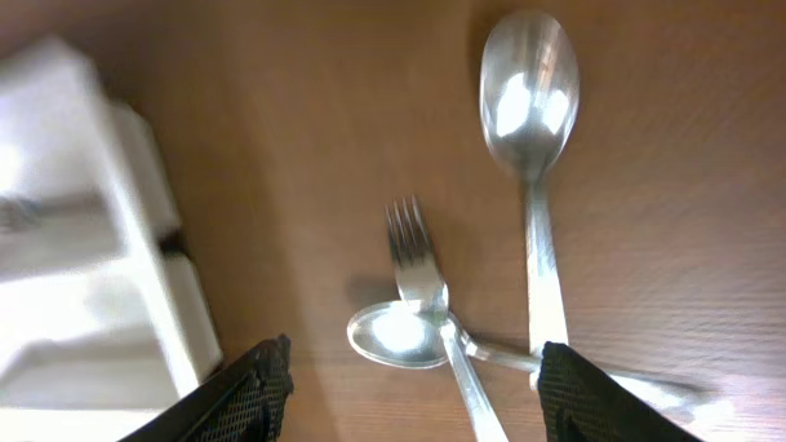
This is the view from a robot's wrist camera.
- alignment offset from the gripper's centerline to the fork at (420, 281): 5 millimetres to the right, 69 millimetres down.
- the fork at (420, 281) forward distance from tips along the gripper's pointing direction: 133 millimetres.
